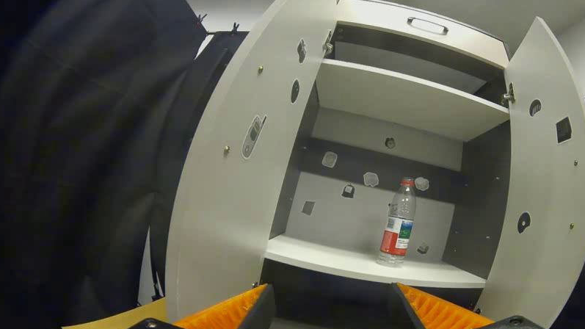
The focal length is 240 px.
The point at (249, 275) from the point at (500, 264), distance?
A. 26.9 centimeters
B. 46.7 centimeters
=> B. 46.7 centimeters
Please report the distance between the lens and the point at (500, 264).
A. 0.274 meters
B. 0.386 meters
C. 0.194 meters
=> A. 0.274 meters
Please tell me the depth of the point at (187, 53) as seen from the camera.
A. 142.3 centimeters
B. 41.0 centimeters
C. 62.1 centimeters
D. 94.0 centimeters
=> D. 94.0 centimeters
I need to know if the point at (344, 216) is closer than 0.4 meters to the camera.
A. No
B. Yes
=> A. No
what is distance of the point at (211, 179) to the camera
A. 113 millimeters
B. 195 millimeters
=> B. 195 millimeters
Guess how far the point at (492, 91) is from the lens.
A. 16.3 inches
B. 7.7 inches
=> A. 16.3 inches
